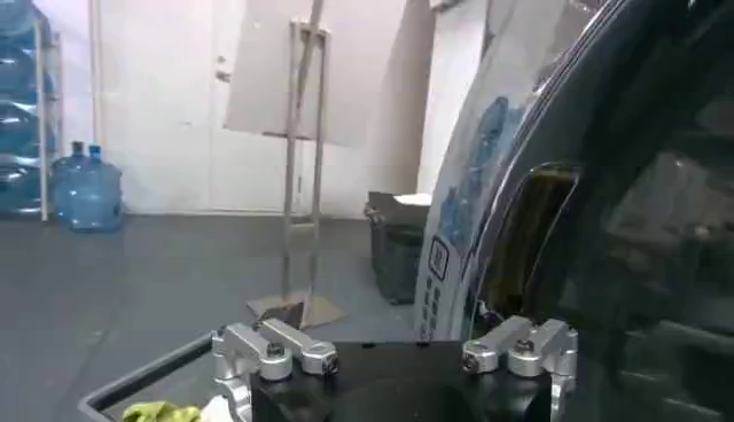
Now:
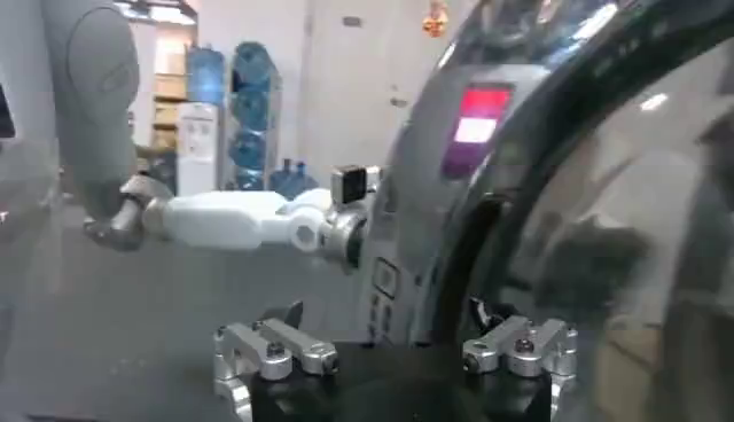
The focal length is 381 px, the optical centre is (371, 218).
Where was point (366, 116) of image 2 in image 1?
[185, 91]
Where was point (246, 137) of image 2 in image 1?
[2, 109]
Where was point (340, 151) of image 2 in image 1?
[153, 134]
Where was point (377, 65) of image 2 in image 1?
[195, 31]
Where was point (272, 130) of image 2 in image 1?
[48, 103]
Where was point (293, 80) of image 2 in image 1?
[77, 39]
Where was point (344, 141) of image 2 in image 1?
[159, 120]
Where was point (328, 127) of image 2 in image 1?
[136, 103]
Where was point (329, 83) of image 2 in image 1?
[132, 47]
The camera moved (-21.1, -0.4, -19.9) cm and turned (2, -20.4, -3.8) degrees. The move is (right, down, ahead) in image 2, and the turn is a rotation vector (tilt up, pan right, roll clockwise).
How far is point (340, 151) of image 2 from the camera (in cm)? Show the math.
Same point in image 1: (153, 134)
Lens distortion: small
Corrected for the turn = (153, 134) rotated by (-2, 20.4, 3.8) degrees = (313, 149)
Disparity in x = 313 - 340 = -27 px
Pixels from centre = 313 - 371 = -58 px
Depth = (focal length * move right - pixels from centre * move ahead) / disparity = (381 * (-21.1) - (-58) * (-19.9)) / (-27) = (-8039.1 - 1154.2) / (-27) = -9193.3 / (-27) = 340.5 cm
